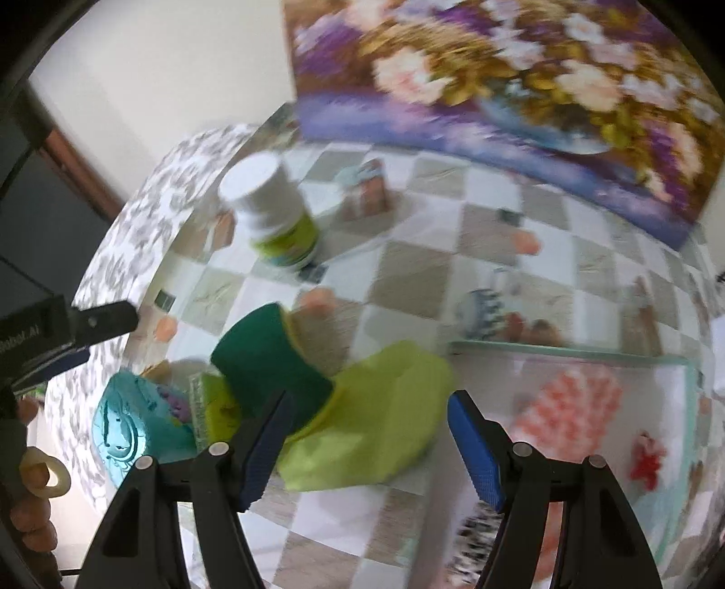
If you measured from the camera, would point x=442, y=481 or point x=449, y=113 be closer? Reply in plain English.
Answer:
In the depth comparison of point x=442, y=481 and point x=449, y=113, the closer one is point x=442, y=481.
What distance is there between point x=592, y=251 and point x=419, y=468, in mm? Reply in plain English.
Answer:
The Euclidean distance from point x=592, y=251 to point x=419, y=468 measures 271 mm.
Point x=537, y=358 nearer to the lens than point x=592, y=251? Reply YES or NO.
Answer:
YES
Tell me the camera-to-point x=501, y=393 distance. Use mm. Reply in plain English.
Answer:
Seen from the camera, point x=501, y=393 lies at a depth of 185 mm.
